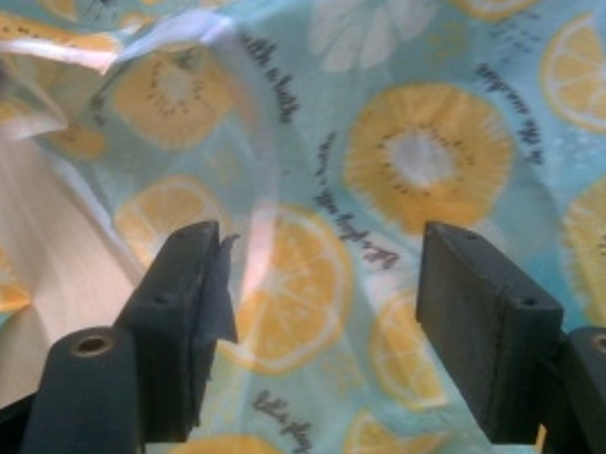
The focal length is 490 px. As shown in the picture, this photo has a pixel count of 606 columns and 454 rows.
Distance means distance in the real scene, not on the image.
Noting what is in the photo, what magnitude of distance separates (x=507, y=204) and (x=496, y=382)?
12.0cm

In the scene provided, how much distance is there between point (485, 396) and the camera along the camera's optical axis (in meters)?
0.077

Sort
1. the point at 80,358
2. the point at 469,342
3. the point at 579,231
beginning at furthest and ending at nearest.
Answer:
the point at 579,231 > the point at 469,342 > the point at 80,358

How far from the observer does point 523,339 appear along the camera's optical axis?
0.071m

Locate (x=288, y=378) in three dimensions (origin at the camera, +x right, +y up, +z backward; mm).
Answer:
(-5, -54, -176)

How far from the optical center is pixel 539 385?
7.2cm

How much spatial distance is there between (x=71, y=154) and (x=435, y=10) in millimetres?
162

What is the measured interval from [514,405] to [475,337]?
0.011 meters

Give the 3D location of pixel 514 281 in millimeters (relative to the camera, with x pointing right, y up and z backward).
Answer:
(33, -8, -78)

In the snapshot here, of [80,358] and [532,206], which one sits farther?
[532,206]

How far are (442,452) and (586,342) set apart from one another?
112 mm

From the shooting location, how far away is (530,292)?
0.074m

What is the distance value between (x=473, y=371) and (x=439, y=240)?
2.6cm

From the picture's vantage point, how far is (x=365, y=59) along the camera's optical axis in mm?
187

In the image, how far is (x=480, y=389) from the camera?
7.8 centimetres

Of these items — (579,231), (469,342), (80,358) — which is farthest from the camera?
(579,231)

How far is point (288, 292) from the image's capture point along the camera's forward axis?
181mm

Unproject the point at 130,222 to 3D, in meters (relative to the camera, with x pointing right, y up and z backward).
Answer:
(-0.073, 0.002, -0.204)

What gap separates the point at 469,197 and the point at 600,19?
0.072 m

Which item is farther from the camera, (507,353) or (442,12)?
(442,12)

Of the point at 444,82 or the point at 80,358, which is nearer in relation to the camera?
the point at 80,358

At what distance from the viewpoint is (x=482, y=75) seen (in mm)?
183

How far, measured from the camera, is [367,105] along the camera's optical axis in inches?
7.55
